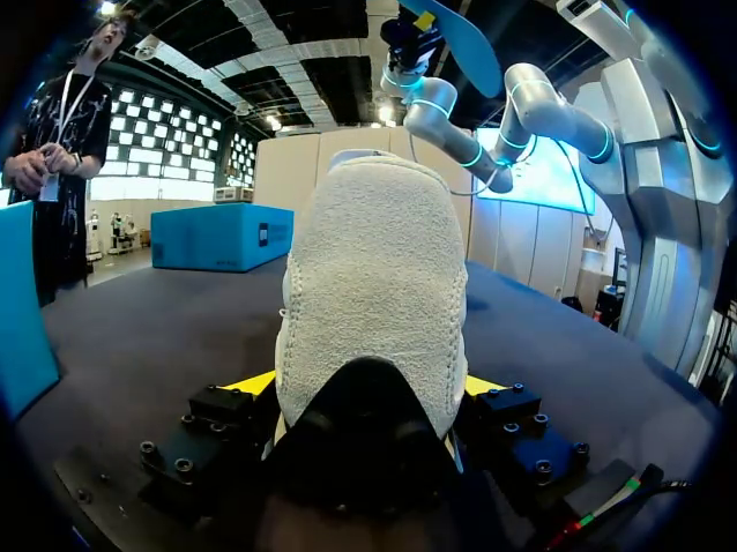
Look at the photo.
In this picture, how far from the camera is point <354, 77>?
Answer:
Point <354, 77> sits about 395.8 centimeters away.
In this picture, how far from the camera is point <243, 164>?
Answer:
Point <243, 164> sits about 567.4 centimeters away.
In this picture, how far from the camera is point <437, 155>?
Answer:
Point <437, 155> sits about 202.6 centimeters away.
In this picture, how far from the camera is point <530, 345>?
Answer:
Point <530, 345> sits about 21.4 centimeters away.
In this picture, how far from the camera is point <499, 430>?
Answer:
Point <499, 430> sits about 6.0 centimeters away.
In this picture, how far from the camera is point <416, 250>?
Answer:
Point <416, 250> sits about 8.7 centimeters away.
